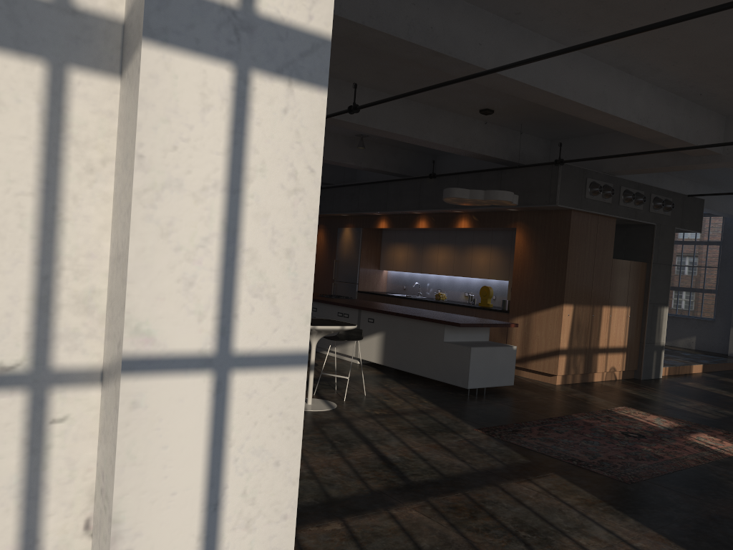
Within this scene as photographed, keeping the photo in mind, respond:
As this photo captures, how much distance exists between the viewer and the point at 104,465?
4.12 ft

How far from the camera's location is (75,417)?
127cm

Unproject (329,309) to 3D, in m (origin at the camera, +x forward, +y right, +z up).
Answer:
(11.06, -1.11, -0.36)

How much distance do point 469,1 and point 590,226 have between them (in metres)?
5.35

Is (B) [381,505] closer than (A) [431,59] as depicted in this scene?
Yes

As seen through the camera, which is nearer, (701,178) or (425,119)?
(425,119)

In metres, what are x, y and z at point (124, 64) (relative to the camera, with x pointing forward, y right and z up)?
(1.26, -0.54, 0.45)

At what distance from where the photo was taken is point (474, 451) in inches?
229

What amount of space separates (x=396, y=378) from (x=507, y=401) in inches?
70.8

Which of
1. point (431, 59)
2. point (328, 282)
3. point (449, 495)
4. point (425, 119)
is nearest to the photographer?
point (449, 495)

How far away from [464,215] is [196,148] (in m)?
10.5

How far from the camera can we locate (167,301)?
1235 mm

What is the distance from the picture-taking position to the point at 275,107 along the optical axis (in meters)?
1.35

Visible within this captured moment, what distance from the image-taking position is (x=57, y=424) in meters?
1.26

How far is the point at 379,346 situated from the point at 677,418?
4.30m

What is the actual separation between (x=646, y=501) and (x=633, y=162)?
20.0ft

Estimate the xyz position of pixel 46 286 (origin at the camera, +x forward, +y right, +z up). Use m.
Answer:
(1.23, -0.67, 0.00)

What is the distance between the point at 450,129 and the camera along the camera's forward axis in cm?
934

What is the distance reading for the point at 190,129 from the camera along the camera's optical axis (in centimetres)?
124

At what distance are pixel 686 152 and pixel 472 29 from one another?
14.6 feet

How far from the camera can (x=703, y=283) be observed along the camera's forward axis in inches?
682

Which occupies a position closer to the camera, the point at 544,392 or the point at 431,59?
the point at 431,59

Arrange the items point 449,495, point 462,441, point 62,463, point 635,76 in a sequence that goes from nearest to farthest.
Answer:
point 62,463, point 449,495, point 462,441, point 635,76
